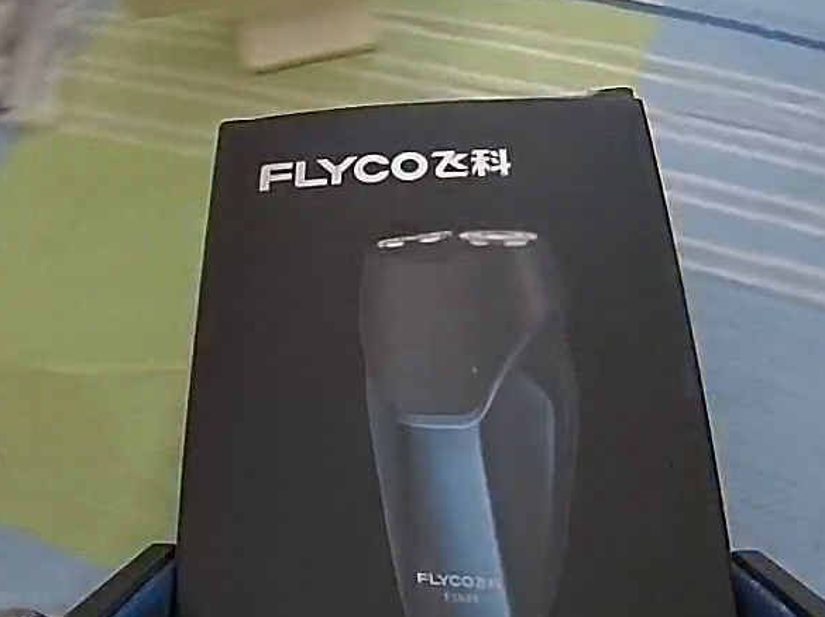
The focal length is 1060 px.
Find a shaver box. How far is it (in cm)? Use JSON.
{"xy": [454, 589], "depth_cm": 12.0}
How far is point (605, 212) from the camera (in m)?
0.15
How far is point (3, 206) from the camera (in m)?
0.24
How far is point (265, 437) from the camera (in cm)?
13.2
